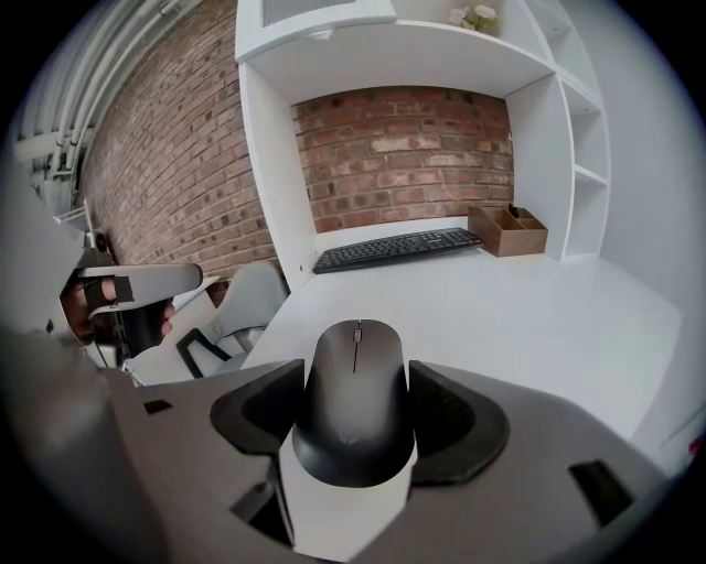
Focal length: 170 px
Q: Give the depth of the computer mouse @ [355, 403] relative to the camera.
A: 6.9 cm
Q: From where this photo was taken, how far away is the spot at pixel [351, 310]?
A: 27.6 cm
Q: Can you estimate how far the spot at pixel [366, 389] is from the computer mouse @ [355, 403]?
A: 0.9 cm
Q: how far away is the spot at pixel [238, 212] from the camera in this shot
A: 56.9 cm
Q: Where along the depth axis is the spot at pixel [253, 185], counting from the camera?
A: 52.1 cm
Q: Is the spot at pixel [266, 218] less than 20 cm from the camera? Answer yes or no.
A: no
